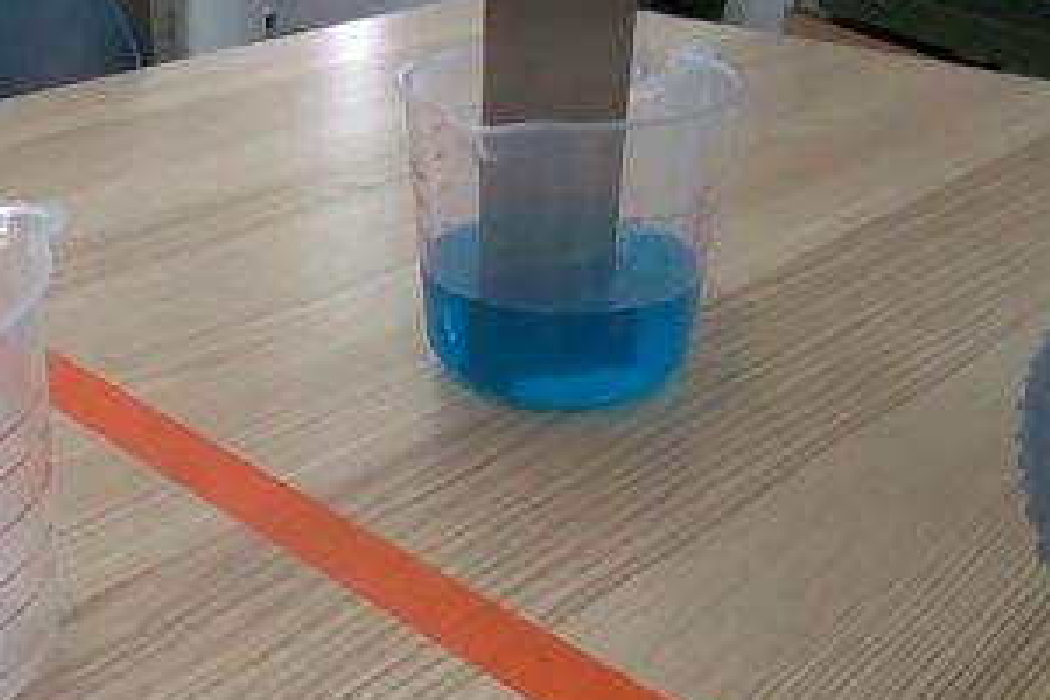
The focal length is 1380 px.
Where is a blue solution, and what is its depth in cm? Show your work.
Position in the image: (603, 344)
Edges: (427, 315), (693, 320)
Apparent size = sqrt((693 - 427)^2 + (320 - 315)^2) = 266 px
Real size ≈ 7.3 cm
Distance from the camera = focal length * real size / apparent size = 1380 * 7.3 / 266 = 37.9 cm
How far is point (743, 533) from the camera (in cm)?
32.7
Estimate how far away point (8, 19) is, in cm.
73.6
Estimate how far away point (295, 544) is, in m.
0.327
